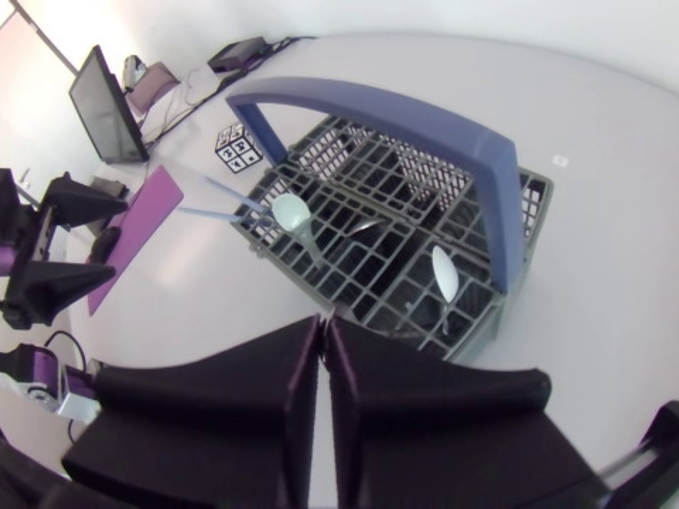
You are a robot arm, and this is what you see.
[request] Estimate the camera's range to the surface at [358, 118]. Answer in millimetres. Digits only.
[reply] 128
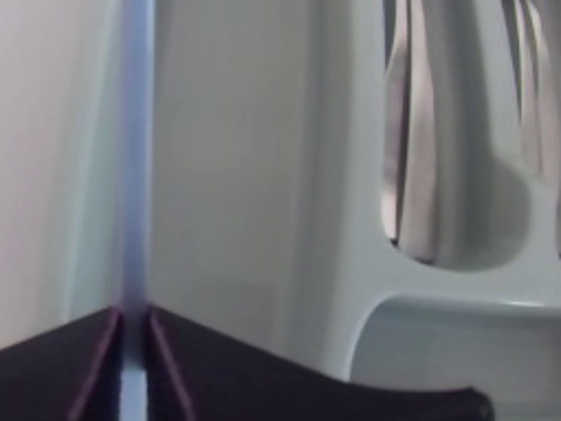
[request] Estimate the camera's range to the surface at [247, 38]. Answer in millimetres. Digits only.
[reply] 196
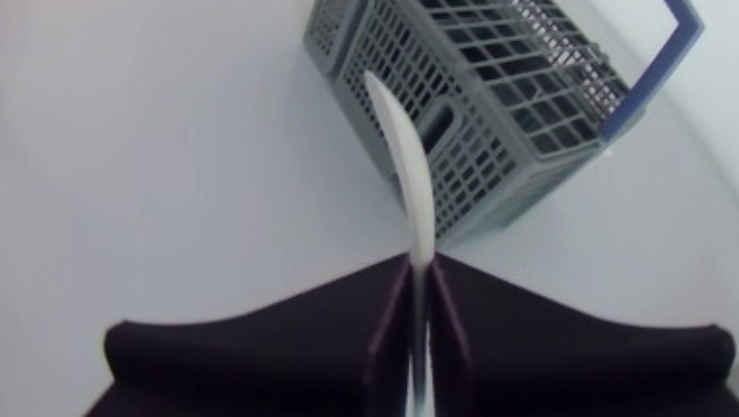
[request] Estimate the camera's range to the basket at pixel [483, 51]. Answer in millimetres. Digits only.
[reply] 225
